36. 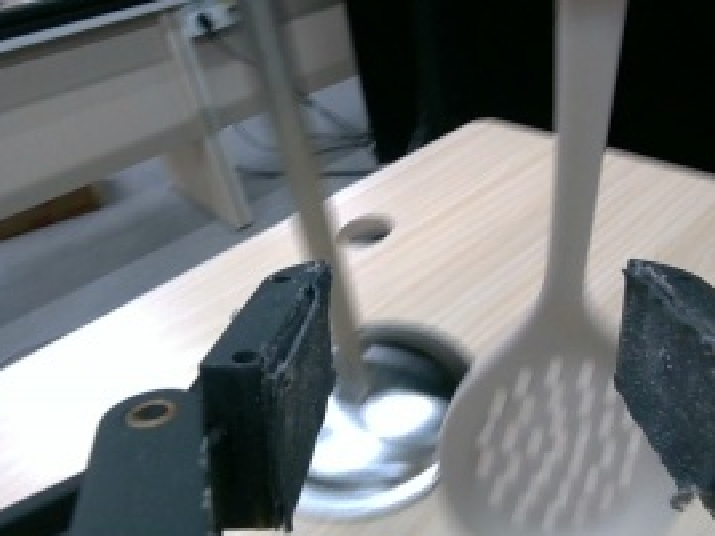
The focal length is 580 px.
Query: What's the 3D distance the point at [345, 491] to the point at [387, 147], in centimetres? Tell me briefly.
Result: Straight line: 129.1 cm.
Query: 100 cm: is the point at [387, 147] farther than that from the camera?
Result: Yep
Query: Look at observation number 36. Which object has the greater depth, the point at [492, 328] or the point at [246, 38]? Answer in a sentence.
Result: My answer is the point at [492, 328].
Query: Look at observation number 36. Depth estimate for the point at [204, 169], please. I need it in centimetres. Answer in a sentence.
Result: I'd estimate 170.9 cm.
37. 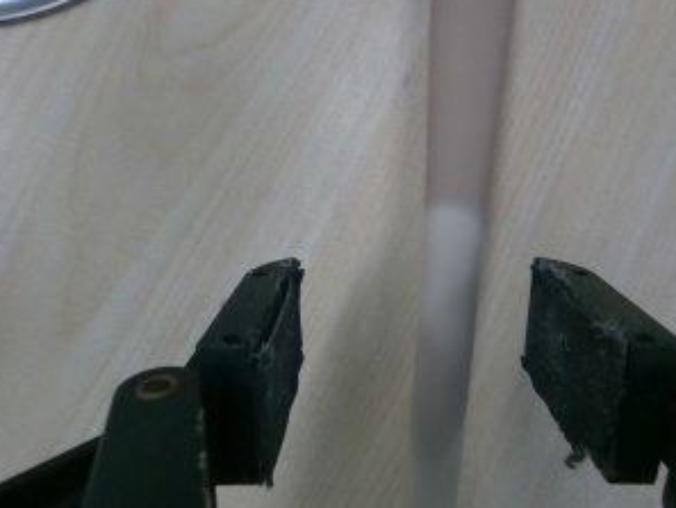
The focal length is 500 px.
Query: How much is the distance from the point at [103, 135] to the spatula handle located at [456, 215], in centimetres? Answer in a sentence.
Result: It comes to 10.8 cm.
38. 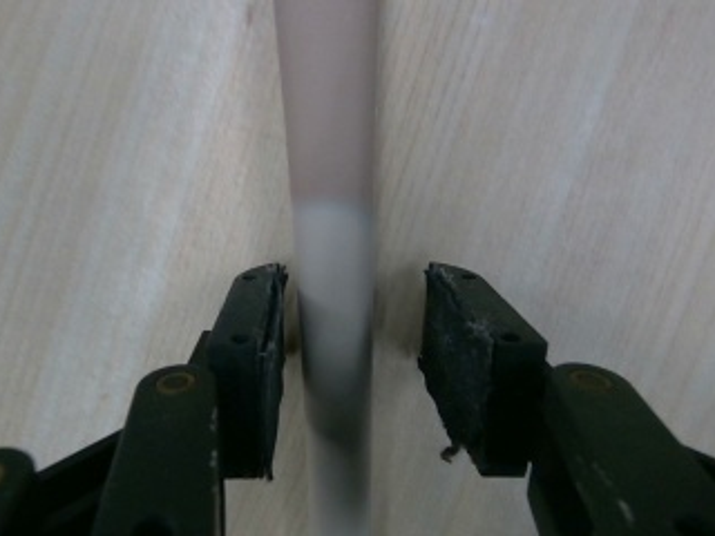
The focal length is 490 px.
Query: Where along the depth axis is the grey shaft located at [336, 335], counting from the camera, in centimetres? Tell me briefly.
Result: Maybe 8.5 cm.
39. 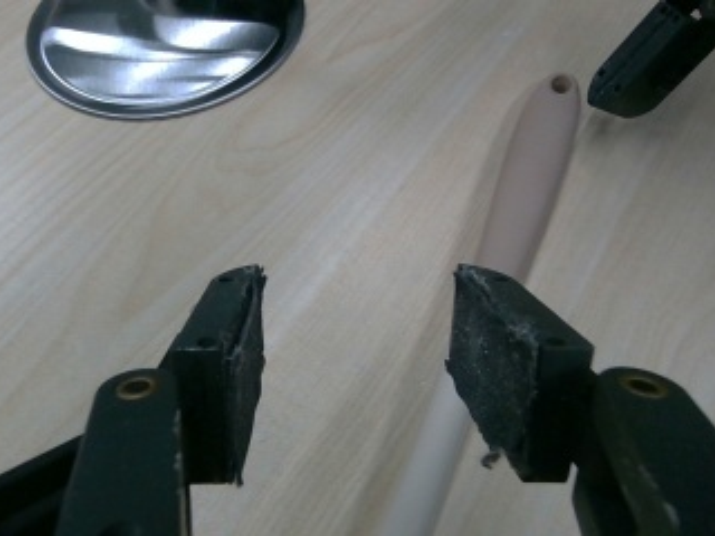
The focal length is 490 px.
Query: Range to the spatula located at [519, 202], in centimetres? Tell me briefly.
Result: Roughly 20.3 cm from the viewpoint.
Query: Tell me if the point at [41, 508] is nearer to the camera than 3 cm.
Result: Nope
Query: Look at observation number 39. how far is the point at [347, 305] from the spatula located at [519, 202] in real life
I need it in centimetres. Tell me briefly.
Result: Estimated: 8.4 cm.
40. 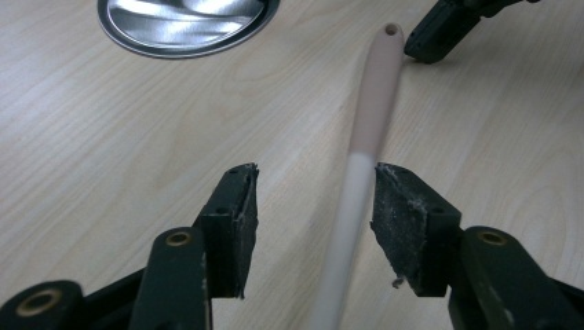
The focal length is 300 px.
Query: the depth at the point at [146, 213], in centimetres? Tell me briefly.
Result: Somewhere near 16.2 cm.
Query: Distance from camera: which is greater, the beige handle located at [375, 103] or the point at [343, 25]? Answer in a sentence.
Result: I'd go with the point at [343, 25].
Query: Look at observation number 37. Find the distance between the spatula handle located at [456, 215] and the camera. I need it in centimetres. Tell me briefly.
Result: Maybe 13.9 cm.
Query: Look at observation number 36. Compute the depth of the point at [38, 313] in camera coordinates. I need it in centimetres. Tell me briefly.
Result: 159.4 cm from the camera.
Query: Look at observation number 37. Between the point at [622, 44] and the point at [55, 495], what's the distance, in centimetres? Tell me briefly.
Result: Approximately 17.0 cm.
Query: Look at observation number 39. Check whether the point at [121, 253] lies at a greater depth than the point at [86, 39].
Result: Nope
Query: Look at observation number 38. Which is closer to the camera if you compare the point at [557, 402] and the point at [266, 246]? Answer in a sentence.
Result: The nearer one is the point at [557, 402].
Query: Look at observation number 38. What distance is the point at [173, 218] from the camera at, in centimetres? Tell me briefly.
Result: Estimated at 10.7 cm.
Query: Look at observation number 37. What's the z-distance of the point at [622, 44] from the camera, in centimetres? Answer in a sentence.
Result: The depth is 14.1 cm.
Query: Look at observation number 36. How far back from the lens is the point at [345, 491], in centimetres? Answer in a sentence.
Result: The point at [345, 491] sits about 31.8 cm away.
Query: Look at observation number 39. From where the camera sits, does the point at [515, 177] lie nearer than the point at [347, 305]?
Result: Nope
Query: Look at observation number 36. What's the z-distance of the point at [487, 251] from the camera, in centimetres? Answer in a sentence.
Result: It's roughly 47.4 cm from the lens.
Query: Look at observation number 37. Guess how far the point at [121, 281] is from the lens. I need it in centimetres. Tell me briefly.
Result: Around 14.7 cm.
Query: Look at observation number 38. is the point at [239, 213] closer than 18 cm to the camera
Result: Yep
